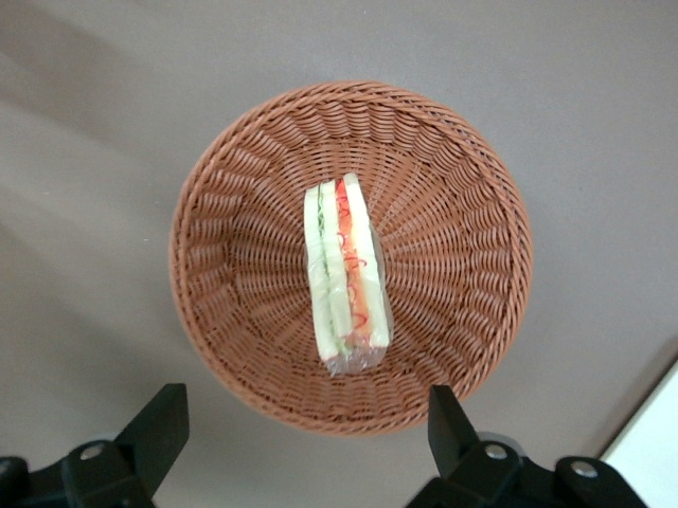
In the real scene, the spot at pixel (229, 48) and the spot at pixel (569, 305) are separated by 0.386 m, point to point.
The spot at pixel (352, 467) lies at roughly 0.427 m from the camera.
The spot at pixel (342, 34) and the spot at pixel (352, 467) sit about 0.417 m from each other.
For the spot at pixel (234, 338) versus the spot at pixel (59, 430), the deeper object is the spot at pixel (59, 430).
